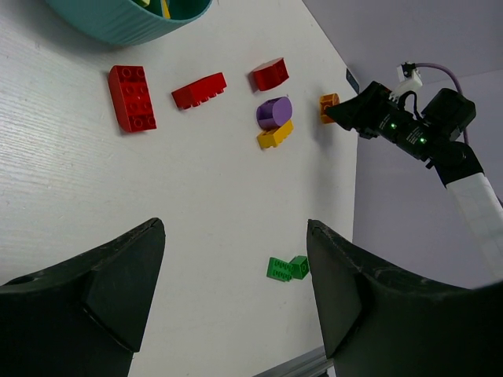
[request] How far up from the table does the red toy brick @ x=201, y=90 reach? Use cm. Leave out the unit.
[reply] 3.2
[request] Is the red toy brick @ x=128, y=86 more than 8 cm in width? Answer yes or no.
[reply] no
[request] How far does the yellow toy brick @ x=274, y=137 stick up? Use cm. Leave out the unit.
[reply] 3.1
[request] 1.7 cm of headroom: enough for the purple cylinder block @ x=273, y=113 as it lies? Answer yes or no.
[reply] no
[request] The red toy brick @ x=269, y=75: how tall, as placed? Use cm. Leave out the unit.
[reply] 4.2
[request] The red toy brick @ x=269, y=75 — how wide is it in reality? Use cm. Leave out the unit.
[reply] 5.2
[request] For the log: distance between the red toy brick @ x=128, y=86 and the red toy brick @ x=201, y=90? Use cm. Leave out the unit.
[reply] 8.8
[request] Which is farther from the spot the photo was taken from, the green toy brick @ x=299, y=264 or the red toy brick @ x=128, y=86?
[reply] green toy brick
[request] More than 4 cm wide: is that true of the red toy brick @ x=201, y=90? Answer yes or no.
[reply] no
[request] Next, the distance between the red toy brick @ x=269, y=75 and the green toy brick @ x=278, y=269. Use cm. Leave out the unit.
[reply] 31.5
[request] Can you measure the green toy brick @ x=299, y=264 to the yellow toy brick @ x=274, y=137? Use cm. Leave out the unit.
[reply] 23.5
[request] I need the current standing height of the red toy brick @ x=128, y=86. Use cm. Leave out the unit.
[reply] 2.2
